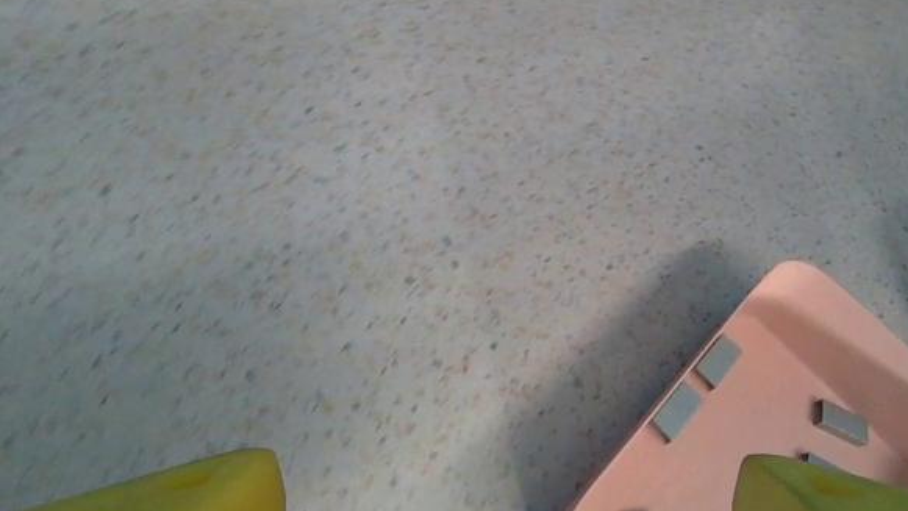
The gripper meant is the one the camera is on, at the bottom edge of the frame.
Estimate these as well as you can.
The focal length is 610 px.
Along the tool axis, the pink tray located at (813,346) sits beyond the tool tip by 0.173 meters.
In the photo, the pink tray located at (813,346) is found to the right of the gripper.
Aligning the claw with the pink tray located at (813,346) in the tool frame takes 0.145 meters right and 0.093 meters down.
